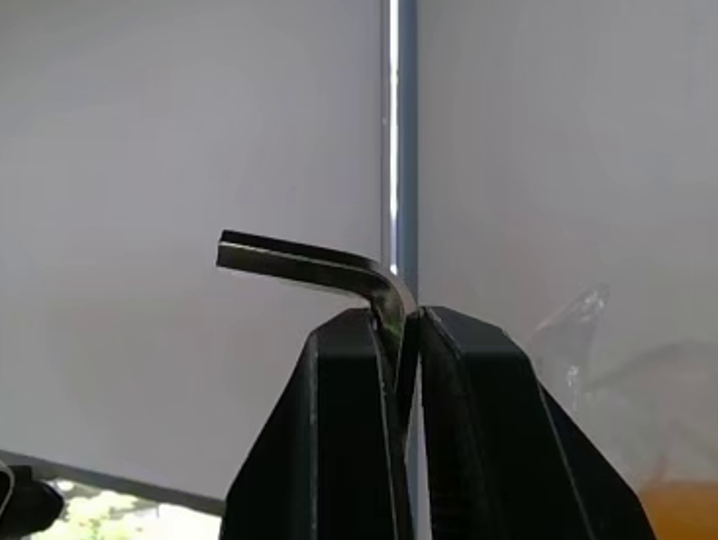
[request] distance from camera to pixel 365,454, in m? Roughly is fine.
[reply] 0.07 m
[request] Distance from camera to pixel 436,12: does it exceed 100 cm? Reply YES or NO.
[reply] NO
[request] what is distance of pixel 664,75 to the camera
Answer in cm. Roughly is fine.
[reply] 64 cm
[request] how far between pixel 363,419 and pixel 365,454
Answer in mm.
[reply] 4 mm
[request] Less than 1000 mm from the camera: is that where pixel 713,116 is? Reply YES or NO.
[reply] YES
